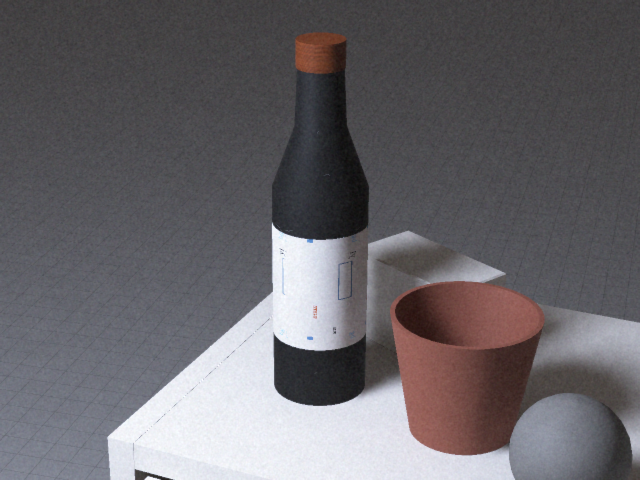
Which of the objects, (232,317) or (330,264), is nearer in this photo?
(330,264)

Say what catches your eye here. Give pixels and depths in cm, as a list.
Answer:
- bottle [320, 238]: 78.0 cm

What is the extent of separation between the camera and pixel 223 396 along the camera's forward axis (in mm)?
836

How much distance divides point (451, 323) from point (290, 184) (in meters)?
0.138

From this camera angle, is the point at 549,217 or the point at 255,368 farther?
the point at 549,217

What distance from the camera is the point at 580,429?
684mm

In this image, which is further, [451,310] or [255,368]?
[255,368]

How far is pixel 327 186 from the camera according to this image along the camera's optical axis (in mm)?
771

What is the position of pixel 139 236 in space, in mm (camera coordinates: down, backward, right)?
(-5, -1844, -257)

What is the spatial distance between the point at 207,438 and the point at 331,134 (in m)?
0.199

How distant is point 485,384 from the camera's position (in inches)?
29.30

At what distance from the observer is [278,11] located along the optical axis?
10.310ft

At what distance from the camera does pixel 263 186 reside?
2032mm

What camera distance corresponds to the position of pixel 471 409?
0.753 meters

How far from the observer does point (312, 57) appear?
0.753m

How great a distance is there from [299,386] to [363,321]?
2.28 inches

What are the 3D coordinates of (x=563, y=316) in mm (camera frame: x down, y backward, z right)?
(56, -945, 178)

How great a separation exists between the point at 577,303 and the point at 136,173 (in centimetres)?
78.4
